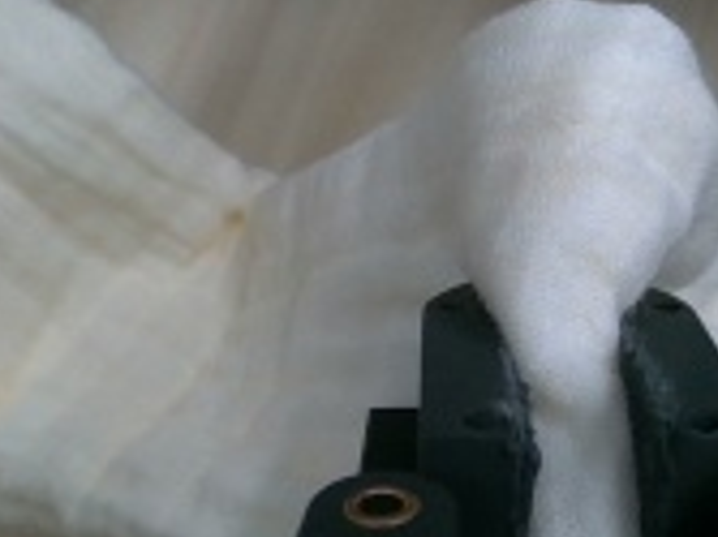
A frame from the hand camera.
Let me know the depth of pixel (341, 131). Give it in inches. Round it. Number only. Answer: 9
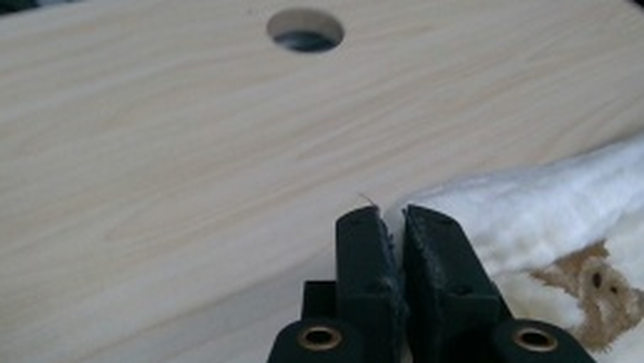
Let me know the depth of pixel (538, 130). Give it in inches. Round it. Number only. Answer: 12
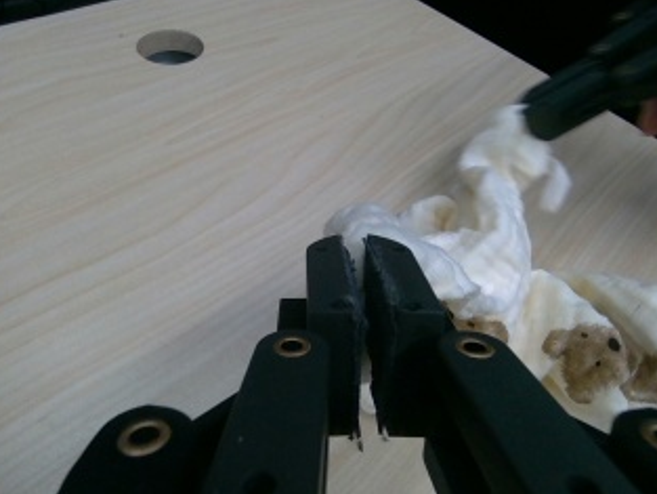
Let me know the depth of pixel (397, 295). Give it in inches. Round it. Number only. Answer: 3
